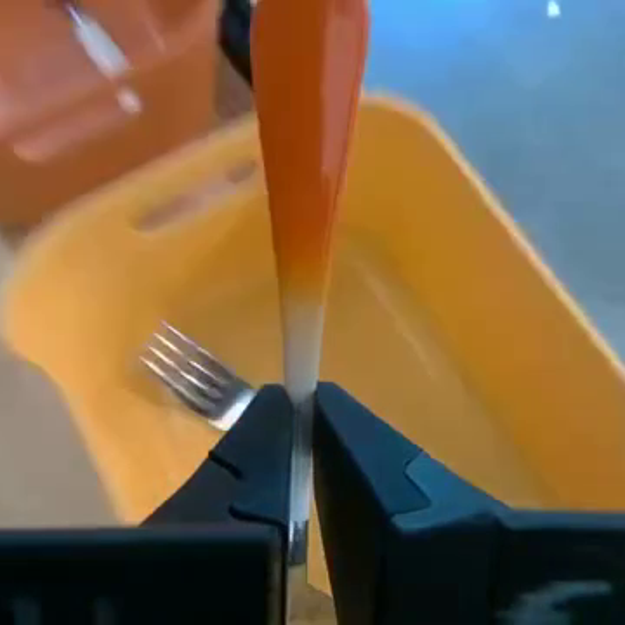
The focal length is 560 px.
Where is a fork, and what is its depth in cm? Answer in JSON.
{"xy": [203, 382], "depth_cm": 22.1}
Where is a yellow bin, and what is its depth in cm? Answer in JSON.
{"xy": [466, 348], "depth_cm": 20.1}
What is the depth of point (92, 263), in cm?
17.6
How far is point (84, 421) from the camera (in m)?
0.178
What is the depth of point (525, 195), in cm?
24.8
